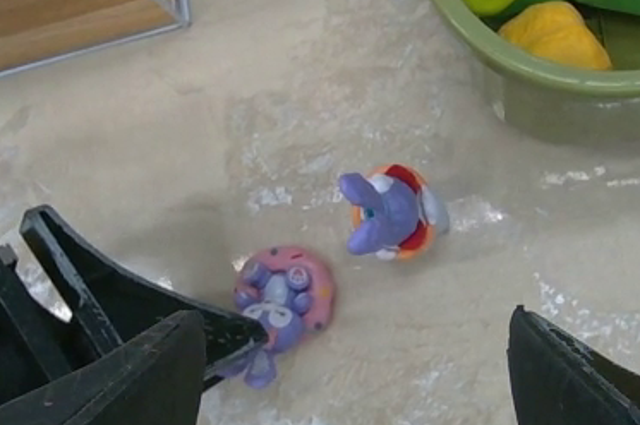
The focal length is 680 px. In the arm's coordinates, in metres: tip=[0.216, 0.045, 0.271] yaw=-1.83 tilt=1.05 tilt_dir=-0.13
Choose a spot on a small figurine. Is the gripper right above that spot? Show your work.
Small figurine: at (398, 216)
Spot straight below the gripper: (448, 342)
Gap right in the picture ≈ -0.017 m
Gap up in the picture ≈ 0.062 m
Picture right, in the arm's axes = (cos(yaw), sin(yaw)) = (cos(-1.83), sin(-1.83)) = (-0.256, -0.967)
Picture up, in the arm's axes = (-sin(yaw), cos(yaw)) = (0.967, -0.256)
Move = gap right * picture right + gap up * picture up = -0.017 * (-0.256, -0.967) + 0.062 * (0.967, -0.256) = (0.064, 0.001) m
Goal = tip + move = (0.216, 0.045) + (0.064, 0.001) = (0.280, 0.046) m
Distance to move = sqrt(0.064^2 + 0.001^2) = 0.064 m
Lined up (within 0.02 m)? 0.064 >= 0.02, so no
